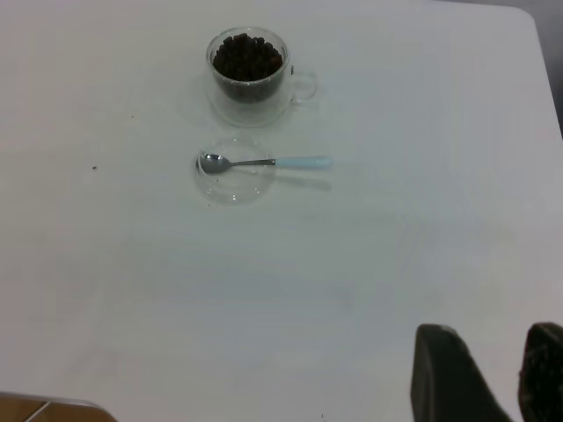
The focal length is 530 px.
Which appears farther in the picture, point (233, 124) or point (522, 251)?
point (233, 124)

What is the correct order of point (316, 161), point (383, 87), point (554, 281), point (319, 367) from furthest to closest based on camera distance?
1. point (383, 87)
2. point (316, 161)
3. point (554, 281)
4. point (319, 367)

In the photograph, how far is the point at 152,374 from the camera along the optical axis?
0.46m

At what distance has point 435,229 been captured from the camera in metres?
0.54

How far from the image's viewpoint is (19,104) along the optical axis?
0.61m

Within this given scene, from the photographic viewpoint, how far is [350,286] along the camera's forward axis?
1.660 feet

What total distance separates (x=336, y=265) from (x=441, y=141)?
196 mm

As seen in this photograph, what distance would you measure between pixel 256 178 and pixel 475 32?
0.35 metres

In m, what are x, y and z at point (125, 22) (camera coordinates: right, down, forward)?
(-0.193, -0.246, 0.687)

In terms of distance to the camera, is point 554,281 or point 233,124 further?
point 233,124

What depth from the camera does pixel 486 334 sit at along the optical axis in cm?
48.3

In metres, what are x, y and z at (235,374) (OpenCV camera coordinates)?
(-0.036, 0.137, 0.462)

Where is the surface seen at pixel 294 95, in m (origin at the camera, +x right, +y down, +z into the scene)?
(0.020, -0.142, 0.629)

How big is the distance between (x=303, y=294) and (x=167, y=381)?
14.3cm

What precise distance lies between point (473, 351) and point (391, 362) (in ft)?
0.24

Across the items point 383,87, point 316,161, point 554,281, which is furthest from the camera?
point 383,87

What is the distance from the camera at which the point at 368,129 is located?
1.980ft

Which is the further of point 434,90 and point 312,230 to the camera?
point 434,90

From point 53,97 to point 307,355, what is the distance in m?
0.41

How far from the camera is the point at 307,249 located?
52.5 cm

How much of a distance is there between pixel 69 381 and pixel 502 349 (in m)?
0.38

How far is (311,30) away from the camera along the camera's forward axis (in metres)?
0.69

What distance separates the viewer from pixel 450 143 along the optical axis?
1.947 feet
